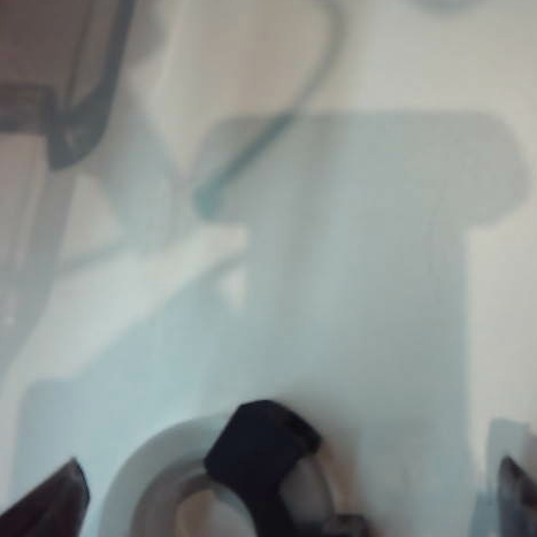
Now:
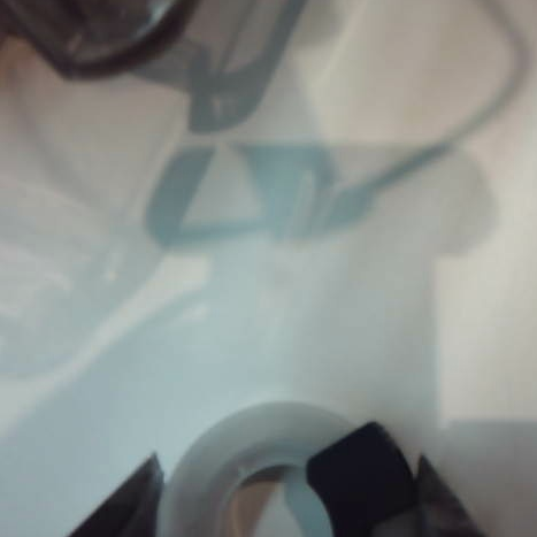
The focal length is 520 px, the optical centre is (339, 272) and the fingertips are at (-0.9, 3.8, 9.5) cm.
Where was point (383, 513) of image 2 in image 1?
[280, 474]
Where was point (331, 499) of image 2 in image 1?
[238, 484]
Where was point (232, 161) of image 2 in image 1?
[92, 188]
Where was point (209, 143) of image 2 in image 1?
[70, 176]
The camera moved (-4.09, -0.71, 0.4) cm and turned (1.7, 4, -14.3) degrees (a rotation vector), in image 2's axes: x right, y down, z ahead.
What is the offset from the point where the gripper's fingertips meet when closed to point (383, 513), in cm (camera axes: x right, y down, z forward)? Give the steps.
Match in image 1: (280, 474)
Lens distortion: small
With the camera's turn undone = (280, 474) rotated by (-1.7, -4, 14.3) degrees = (191, 469)
Disparity in x = 191 - 383 = -192 px
Pixels from centre = 191 - 339 = -148 px
Depth = (focal length * move right - pixels from centre * move ahead) / disparity = (520 * (-4.09) - (-148) * 0.4) / (-192) = (-2126.8 - (-59.2)) / (-192) = -2067.6 / (-192) = 10.8 cm
Right of the camera = (x - centre x) * depth / focal length = (383 - 339) * 10.8 / 520 = 0.9 cm
Down from the camera = (y - centre y) * depth / focal length = (513 - 272) * 10.8 / 520 = 5.0 cm
Offset = (right, down, depth) - fingertips = (0.9, 5.0, 10.8) - (-0.9, 3.8, 9.5) = (1.8, 1.2, 1.3) cm
Is that point where the fingertips would close? maybe
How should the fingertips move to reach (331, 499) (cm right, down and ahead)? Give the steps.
Match in image 1: (238, 484)
Lens distortion: small
With the camera's turn undone = (238, 484) rotated by (-1.7, -4, 14.3) degrees = (145, 469)
Disparity in x = 145 - 331 = -186 px
Pixels from centre = 145 - 339 = -194 px
Depth = (focal length * move right - pixels from centre * move ahead) / disparity = (520 * (-4.09) - (-194) * 0.4) / (-186) = (-2126.8 - (-77.6)) / (-186) = -2049.2 / (-186) = 11.0 cm
Right of the camera = (x - centre x) * depth / focal length = (331 - 339) * 11.0 / 520 = -0.2 cm
Down from the camera = (y - centre y) * depth / focal length = (499 - 272) * 11.0 / 520 = 4.8 cm
Offset = (right, down, depth) - fingertips = (-0.2, 4.8, 11.0) - (-0.9, 3.8, 9.5) = (0.7, 1.0, 1.5) cm
Is that point where the fingertips would close? maybe
